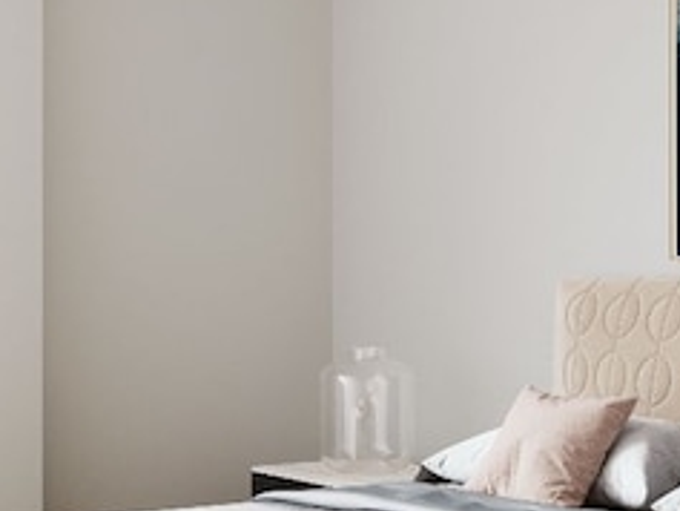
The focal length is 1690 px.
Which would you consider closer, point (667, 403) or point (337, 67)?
point (667, 403)

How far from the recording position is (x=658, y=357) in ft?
14.7

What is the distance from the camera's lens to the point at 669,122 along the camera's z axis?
15.3 feet

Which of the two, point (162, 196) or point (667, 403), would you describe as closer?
point (667, 403)

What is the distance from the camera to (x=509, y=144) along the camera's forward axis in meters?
5.21

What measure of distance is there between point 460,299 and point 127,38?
54.5 inches

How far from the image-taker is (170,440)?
5.65 meters

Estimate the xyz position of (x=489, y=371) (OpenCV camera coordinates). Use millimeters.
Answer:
(462, 361, 5283)

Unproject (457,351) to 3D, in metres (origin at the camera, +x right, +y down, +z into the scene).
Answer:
(0.37, 0.31, 5.41)

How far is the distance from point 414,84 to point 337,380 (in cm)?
103

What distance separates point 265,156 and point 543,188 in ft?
3.78

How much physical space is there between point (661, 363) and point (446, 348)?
1102 mm

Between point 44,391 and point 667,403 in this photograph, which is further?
point 44,391

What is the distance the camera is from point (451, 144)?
5.44 metres

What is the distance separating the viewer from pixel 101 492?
18.1 feet

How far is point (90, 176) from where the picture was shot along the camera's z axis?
5.48 m

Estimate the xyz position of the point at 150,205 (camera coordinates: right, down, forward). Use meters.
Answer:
(-0.63, -0.17, 5.60)

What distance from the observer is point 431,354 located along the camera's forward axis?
18.1 ft

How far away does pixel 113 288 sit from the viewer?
5534mm

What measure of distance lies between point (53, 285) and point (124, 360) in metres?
0.36

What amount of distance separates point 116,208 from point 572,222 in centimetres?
152
